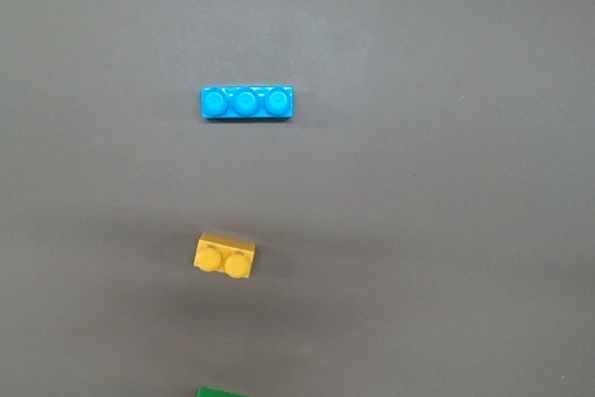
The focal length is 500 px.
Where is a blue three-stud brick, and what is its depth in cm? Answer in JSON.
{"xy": [223, 102], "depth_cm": 49.7}
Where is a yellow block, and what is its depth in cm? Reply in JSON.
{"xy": [219, 253], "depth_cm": 54.0}
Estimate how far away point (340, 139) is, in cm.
55.0
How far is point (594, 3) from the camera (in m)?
0.512
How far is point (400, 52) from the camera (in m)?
0.528
